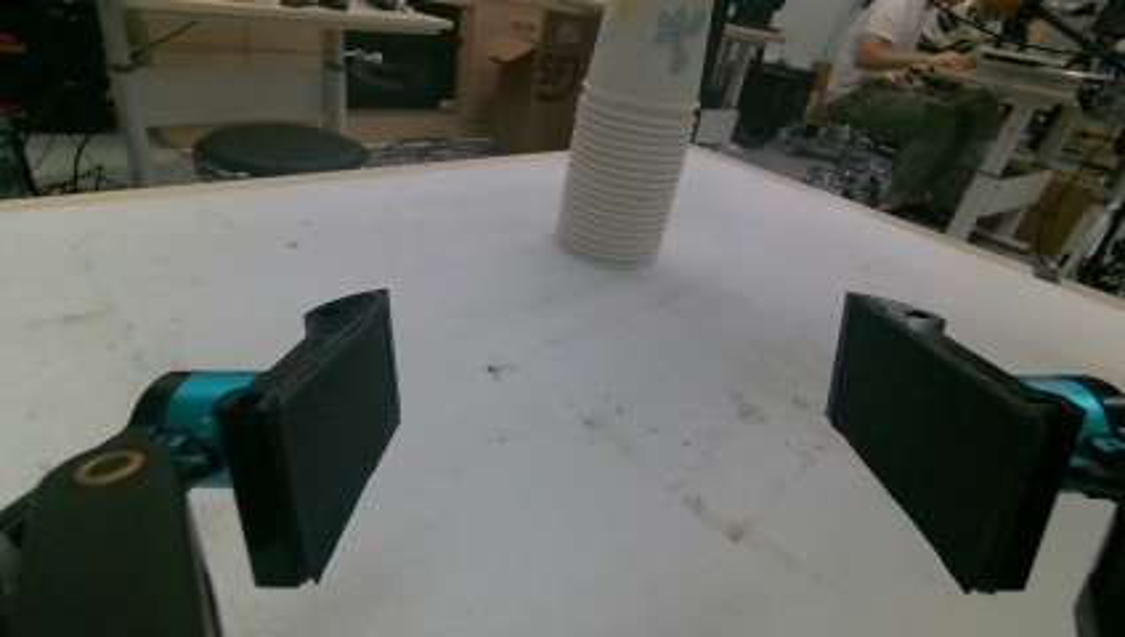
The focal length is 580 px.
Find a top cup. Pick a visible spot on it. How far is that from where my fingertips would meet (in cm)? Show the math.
Where the fingertips would meet: pixel (611, 356), depth ~ 11.4 cm
Top cup: pixel (651, 49), depth ~ 31.1 cm
Forward = object depth - fingertip depth = 31.1 - 11.4 = 19.7 cm
Right of the fingertips ~ 3.8 cm
Down from the fingertips ~ -15.3 cm
Distance = sqrt(forward**2 + right**2 + down**2) = sqrt(19.7**2 + 3.8**2 + (-15.3)**2) = 25.2 cm
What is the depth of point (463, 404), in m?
0.23
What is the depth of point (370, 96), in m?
2.52
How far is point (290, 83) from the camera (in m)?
1.77
